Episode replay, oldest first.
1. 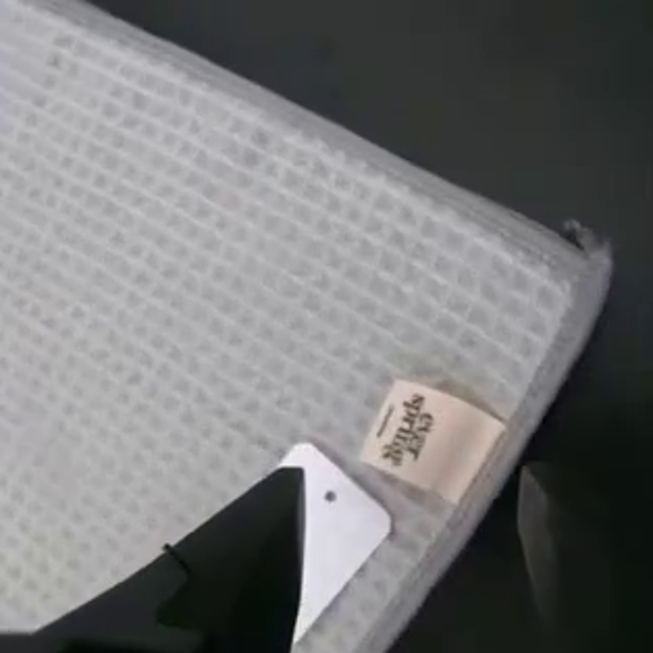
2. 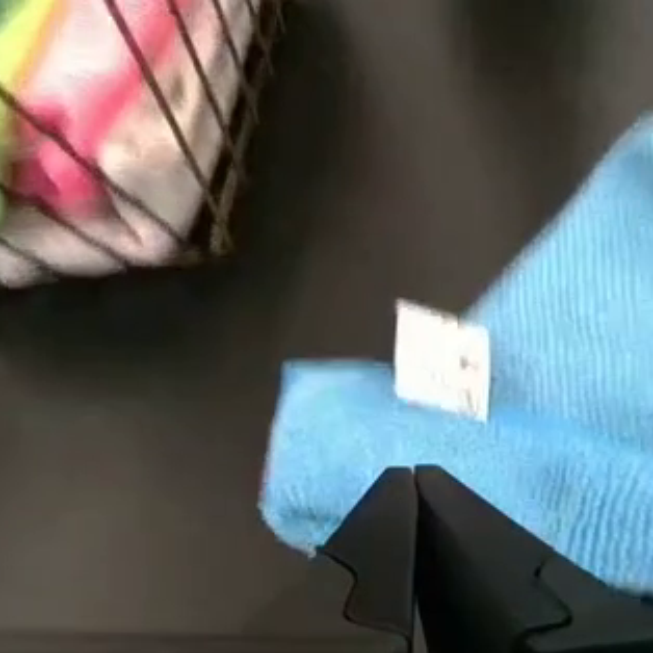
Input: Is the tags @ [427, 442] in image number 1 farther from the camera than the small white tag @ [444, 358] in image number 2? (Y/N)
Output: Y
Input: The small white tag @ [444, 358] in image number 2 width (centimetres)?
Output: 2.1
